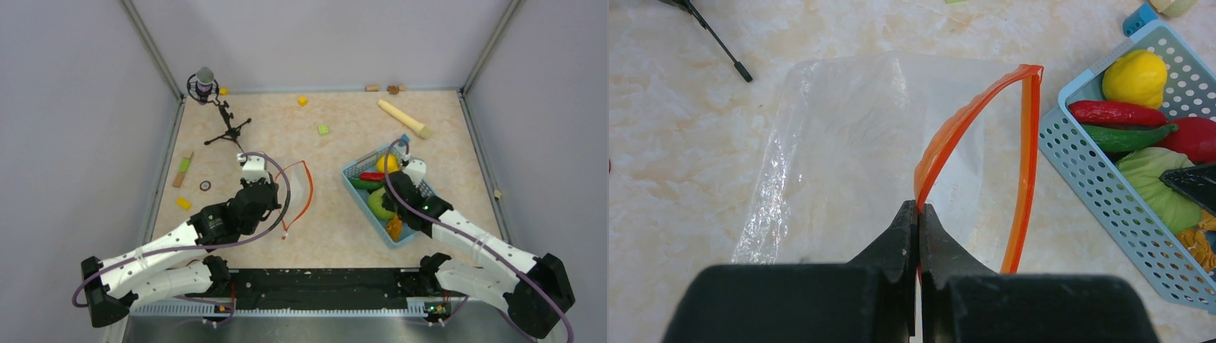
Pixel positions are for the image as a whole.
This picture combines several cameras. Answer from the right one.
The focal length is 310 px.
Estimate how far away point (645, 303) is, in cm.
27.7
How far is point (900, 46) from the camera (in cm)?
39.7
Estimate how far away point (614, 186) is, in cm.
29.6
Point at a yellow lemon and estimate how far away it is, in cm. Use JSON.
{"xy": [1135, 75], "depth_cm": 37.5}
